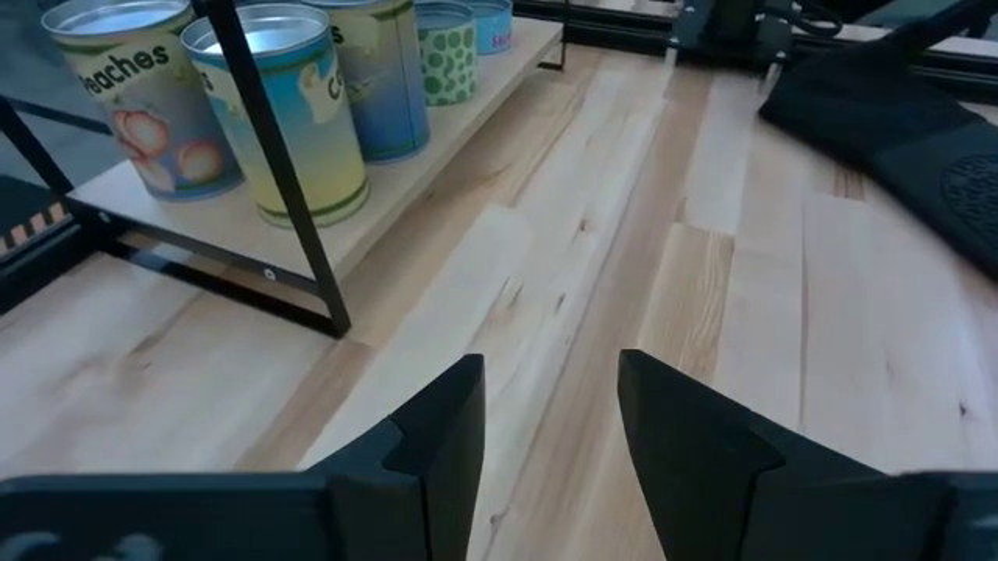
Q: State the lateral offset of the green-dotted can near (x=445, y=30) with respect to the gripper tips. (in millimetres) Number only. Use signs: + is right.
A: -53
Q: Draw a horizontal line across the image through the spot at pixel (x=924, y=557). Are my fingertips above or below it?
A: Above.
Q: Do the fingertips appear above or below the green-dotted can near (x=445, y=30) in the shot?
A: Below.
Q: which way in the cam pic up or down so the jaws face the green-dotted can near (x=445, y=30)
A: up
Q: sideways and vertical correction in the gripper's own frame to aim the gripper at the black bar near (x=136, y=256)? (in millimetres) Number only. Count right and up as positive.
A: (-262, -42)
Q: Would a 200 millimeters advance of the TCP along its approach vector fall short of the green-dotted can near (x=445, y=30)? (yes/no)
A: Yes.
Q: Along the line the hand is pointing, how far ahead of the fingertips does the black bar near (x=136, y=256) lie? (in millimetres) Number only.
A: 231
